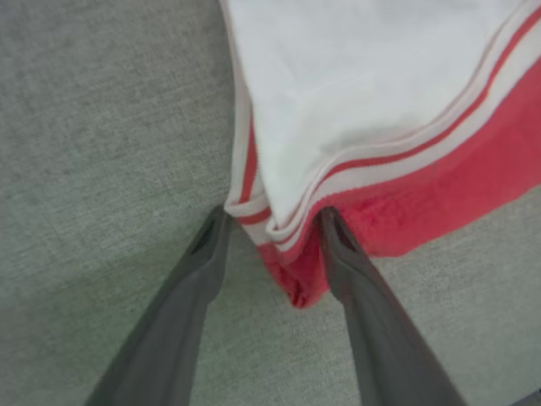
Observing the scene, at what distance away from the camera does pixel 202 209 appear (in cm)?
9.1

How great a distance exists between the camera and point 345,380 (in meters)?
0.128

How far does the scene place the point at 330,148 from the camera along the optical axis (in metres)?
0.089

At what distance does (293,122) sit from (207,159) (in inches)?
1.12

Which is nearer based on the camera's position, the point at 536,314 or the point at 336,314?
the point at 336,314

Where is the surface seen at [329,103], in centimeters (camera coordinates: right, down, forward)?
(1.8, -3.0, 8.5)

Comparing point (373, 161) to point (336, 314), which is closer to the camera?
point (373, 161)

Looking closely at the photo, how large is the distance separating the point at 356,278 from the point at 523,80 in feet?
0.297

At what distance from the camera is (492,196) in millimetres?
105

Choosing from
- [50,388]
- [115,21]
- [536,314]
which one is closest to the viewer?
[115,21]

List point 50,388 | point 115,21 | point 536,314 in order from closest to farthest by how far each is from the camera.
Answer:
point 115,21, point 50,388, point 536,314

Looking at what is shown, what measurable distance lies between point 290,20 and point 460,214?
0.295 feet

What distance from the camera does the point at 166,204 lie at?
89 millimetres

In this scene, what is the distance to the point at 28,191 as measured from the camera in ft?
0.263

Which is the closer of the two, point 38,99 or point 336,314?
point 38,99

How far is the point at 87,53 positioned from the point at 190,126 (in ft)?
0.109

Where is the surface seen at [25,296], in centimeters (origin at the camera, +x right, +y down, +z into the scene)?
(-8.0, 3.0, 8.8)

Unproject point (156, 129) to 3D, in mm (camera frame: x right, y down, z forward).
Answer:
(-34, -22, 82)

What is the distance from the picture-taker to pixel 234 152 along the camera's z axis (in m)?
0.088

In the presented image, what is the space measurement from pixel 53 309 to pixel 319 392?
0.369 ft

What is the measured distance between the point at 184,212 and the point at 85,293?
43mm

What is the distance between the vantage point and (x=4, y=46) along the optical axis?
7.0 cm

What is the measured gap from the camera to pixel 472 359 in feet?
0.465
